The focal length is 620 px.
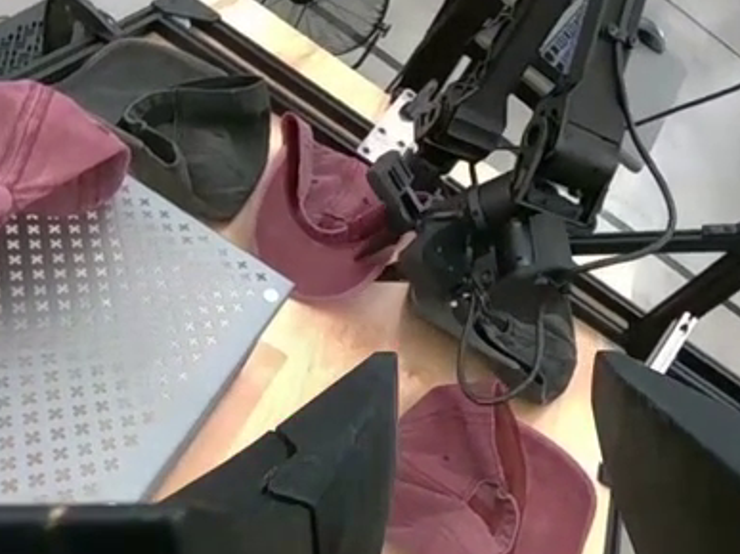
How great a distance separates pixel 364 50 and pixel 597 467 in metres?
1.905

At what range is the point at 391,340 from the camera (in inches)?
25.59

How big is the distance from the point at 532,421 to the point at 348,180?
1.151 ft

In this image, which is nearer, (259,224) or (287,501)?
(287,501)

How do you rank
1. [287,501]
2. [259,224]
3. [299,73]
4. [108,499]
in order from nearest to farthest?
[287,501]
[108,499]
[259,224]
[299,73]

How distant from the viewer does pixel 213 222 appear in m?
0.631

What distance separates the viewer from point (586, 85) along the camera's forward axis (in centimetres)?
46.1

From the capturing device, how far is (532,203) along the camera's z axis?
0.479 metres

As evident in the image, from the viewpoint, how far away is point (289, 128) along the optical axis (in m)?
0.712

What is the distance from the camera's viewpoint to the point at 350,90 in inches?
33.68

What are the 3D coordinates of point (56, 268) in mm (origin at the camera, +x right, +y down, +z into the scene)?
(-191, -6, 400)

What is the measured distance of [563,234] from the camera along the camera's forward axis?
479mm

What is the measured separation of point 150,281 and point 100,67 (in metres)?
0.338

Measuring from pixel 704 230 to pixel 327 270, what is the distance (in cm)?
42.9

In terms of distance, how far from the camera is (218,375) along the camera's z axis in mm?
400

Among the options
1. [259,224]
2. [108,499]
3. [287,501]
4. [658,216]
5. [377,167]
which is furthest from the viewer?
[658,216]

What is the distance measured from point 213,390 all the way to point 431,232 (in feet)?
0.797

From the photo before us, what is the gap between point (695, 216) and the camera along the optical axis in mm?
2963

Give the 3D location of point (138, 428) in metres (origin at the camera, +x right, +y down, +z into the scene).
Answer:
(-0.129, 0.085, 0.365)

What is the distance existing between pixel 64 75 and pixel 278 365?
0.367 meters

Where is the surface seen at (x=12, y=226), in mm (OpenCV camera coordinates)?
(-219, -31, 404)

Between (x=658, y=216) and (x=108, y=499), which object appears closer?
(x=108, y=499)

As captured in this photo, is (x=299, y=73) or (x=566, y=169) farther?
(x=299, y=73)
